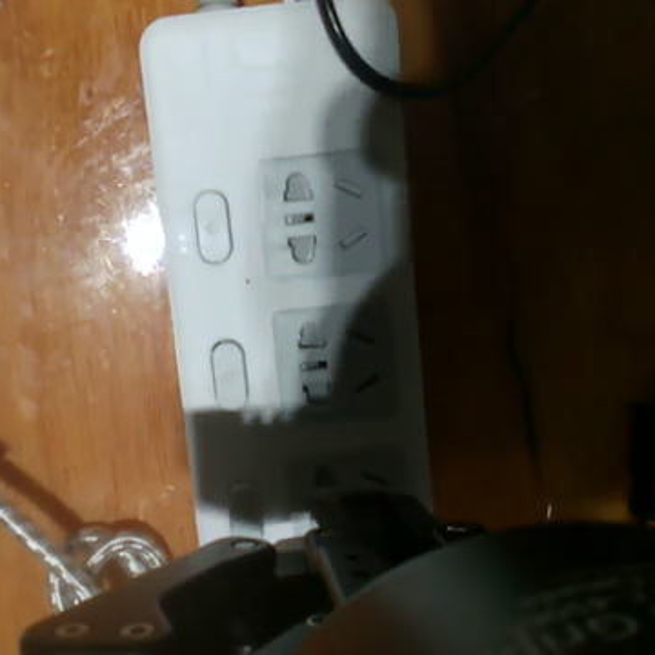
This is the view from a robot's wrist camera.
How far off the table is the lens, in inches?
The camera is at 10.2 inches.
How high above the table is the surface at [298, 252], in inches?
It's 1.3 inches up.
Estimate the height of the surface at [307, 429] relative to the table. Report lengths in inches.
Its height is 1.3 inches.
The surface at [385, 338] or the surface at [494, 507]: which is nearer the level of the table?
The surface at [494, 507] is lower.
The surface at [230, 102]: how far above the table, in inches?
It's 1.3 inches up.
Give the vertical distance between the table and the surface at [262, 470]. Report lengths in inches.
Its height is 1.3 inches.
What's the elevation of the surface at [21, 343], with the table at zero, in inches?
Its height is 0.0 inches.
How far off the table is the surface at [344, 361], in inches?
Its height is 1.3 inches.
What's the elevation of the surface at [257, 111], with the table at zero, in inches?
It's 1.3 inches up.
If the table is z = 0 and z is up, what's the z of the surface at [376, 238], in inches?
Its height is 1.3 inches.
